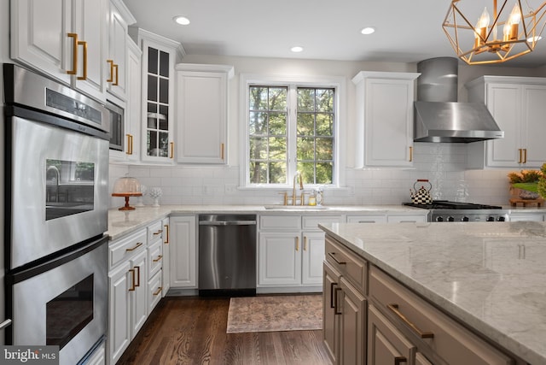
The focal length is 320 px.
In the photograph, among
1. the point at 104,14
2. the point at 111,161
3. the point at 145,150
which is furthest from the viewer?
the point at 145,150

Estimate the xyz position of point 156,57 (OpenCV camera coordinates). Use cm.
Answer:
(-119, -128, 330)

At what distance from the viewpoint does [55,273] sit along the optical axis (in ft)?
4.19

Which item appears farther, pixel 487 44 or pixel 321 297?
pixel 321 297

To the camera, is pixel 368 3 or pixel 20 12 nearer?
pixel 20 12

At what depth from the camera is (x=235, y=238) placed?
129 inches

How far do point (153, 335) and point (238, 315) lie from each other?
0.72 meters

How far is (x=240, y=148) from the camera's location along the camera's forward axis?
12.8 feet

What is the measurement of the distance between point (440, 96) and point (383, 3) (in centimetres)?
162

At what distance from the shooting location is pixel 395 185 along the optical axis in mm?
4082

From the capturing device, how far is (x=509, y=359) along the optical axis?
61 centimetres

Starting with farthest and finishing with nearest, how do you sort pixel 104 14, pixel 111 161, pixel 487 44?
pixel 111 161 > pixel 104 14 > pixel 487 44

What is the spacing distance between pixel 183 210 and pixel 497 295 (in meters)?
2.84

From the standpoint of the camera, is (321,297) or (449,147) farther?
(449,147)

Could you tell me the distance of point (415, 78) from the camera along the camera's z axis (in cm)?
375

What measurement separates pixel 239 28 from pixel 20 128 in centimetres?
255

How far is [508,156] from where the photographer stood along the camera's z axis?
12.5 ft

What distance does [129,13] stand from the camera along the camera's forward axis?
261 cm

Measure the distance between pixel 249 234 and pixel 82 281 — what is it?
1909mm

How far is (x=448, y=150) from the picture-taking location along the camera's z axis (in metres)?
4.11

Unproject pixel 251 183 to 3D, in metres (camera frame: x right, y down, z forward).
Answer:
(-0.27, 0.01, 4.02)

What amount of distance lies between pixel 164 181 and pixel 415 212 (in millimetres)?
2845

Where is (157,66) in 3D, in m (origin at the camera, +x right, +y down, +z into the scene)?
(-1.19, -1.19, 3.32)
